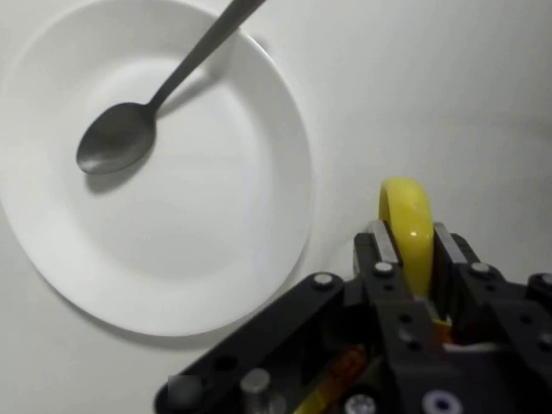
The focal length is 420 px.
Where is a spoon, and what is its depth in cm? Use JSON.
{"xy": [117, 140], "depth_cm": 22.9}
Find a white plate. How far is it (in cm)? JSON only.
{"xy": [163, 241], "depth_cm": 25.2}
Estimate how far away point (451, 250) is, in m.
0.144
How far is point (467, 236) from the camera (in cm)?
23.2
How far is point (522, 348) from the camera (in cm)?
8.7
